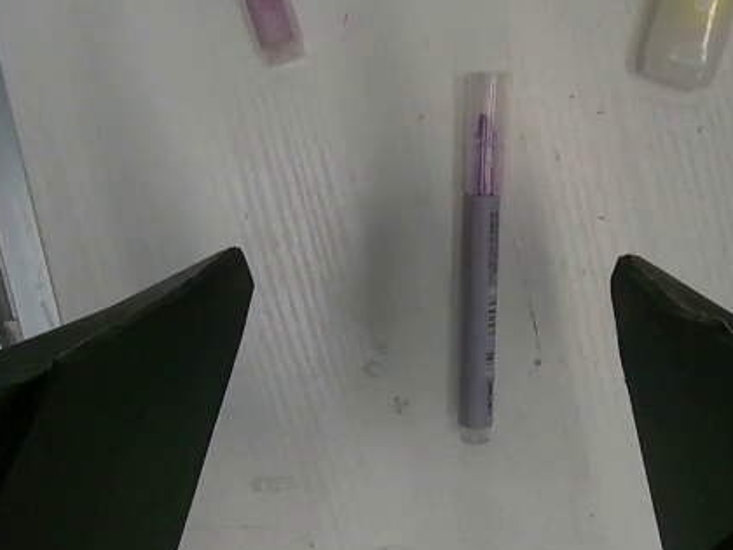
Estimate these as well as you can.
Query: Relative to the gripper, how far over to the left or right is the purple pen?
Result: 1.3cm right
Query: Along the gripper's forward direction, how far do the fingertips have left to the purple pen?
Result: Approximately 3.7cm
